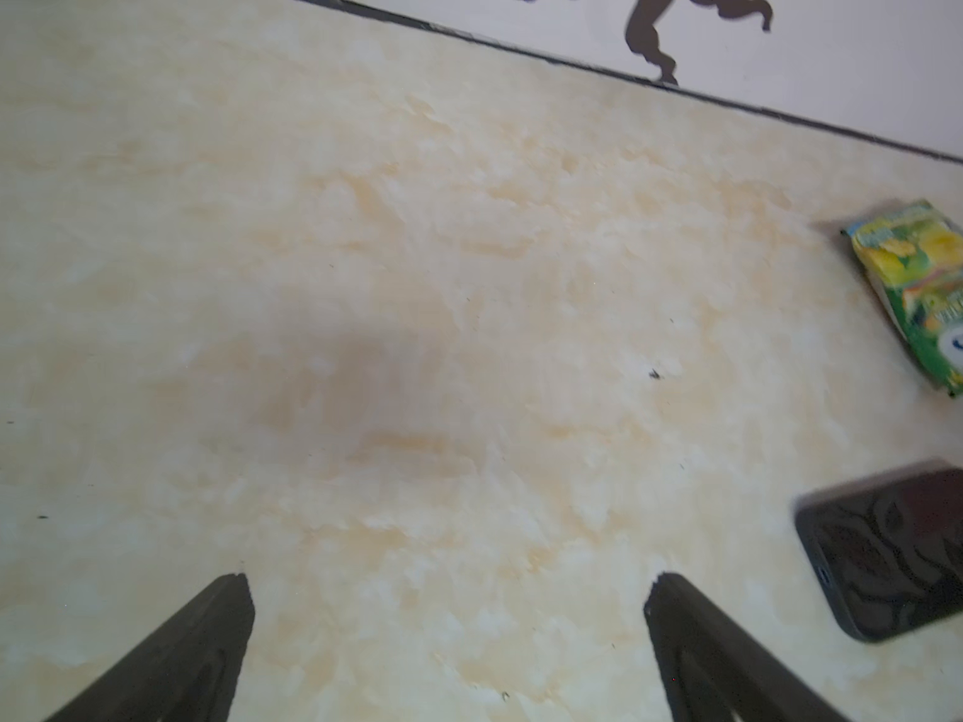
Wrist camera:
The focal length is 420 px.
How much further along its pointing direction must the tool tip go to reach the level of the phone at (x=912, y=549)?
[a] 0.072 metres [b] 0.127 metres
=> b
Estimate how far the phone at (x=912, y=549) sits to the left or right of the gripper tips.
[a] 0.304 metres left [b] 0.304 metres right
=> b
